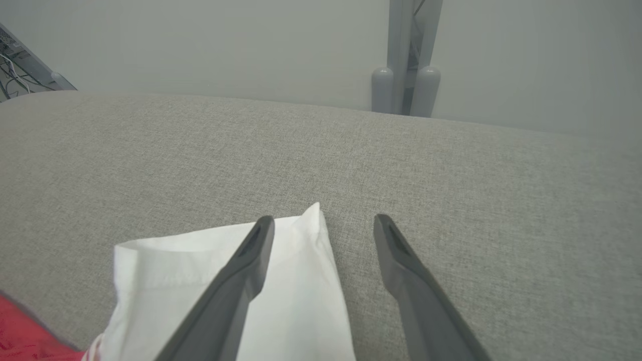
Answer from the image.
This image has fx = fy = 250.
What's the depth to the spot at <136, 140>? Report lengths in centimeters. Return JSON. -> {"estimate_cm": 22.8}
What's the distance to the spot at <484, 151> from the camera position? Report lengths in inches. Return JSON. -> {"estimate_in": 6.2}
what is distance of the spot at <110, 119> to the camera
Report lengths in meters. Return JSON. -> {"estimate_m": 0.269}
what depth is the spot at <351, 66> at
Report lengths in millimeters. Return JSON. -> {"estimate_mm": 402}
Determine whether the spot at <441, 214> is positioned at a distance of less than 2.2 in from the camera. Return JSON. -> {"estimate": false}
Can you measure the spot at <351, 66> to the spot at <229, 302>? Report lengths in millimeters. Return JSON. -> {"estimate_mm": 422}
